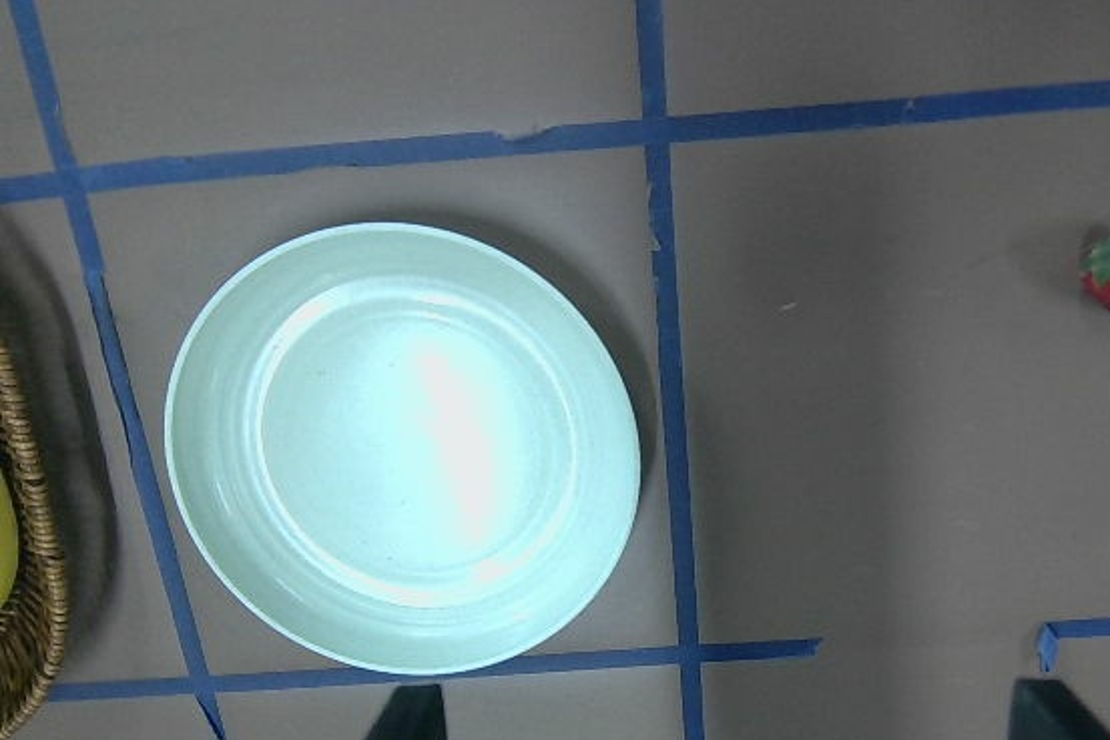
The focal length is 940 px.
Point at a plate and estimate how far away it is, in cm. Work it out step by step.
Position in the image: (404, 430)
Opposite edges: (165, 448), (637, 448)
Apparent size = 637 − 165 = 472 px
True size ≈ 19.6 cm
Distance from the camera = focal length × true size ÷ apparent size = 940 × 19.6 ÷ 472 = 39.0 cm
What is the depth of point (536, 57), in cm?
36.1
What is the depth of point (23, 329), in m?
0.398
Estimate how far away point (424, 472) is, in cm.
41.1
